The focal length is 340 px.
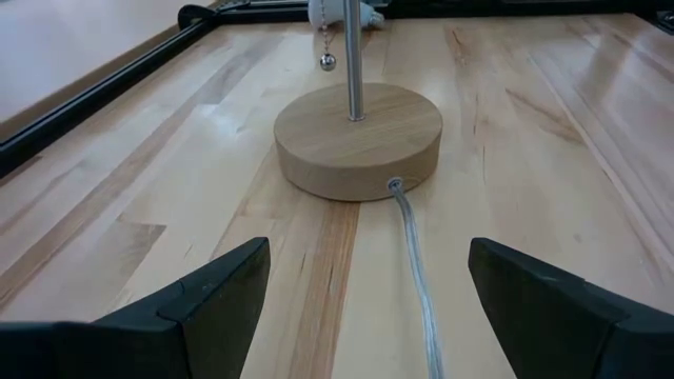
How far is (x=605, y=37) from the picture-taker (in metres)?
0.478

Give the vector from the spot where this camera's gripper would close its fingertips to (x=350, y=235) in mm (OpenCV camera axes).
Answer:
(-3, 11, 125)

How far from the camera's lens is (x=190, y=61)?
0.521m

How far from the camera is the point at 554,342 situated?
7.0cm

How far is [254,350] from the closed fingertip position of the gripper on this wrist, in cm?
11.1

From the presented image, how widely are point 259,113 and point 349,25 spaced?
16.8cm

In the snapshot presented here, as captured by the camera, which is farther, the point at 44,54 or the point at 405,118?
the point at 44,54

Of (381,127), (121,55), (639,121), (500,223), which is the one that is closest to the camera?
(500,223)

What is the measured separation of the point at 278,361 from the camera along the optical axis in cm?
17.5

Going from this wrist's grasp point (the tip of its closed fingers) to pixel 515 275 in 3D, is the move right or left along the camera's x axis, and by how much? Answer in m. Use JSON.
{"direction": "right", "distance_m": 0.032}

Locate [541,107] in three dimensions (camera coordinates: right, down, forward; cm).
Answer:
(20.6, -8.6, 34.4)

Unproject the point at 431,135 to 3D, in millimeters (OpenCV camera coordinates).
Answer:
(69, -43, 257)

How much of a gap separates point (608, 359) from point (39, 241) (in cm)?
33.3

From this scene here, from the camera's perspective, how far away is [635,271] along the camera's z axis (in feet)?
0.654

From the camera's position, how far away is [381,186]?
0.813 ft

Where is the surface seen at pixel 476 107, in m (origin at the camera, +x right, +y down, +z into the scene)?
(0.142, -0.088, 0.354)

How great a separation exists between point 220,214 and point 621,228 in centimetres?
28.0

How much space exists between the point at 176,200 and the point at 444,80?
322mm

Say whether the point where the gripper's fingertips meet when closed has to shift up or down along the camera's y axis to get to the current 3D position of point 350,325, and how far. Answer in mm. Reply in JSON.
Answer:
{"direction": "down", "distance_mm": 54}

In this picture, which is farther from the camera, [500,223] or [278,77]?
[278,77]

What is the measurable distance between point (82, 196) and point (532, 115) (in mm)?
421

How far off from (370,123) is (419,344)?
16.7cm

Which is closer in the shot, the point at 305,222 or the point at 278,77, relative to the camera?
the point at 305,222

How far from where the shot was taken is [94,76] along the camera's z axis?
50.0cm

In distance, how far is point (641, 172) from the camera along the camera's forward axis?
0.263 m

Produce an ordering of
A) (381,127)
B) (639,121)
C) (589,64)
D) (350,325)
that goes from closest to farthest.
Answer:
1. (350,325)
2. (381,127)
3. (639,121)
4. (589,64)

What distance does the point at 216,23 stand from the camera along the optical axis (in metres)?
0.656
